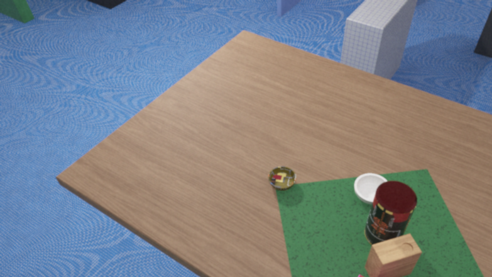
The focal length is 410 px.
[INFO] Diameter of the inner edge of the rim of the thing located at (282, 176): 2.1 inches
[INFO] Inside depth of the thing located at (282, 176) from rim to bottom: 0.5 inches
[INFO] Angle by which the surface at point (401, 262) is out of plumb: 0°
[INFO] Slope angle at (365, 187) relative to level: 0°
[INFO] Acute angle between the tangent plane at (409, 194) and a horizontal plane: 0°
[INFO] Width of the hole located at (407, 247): 0.7 inches
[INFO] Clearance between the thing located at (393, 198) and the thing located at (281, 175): 6.2 inches
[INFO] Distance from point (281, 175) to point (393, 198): 10.1 inches
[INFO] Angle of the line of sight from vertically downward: 45°
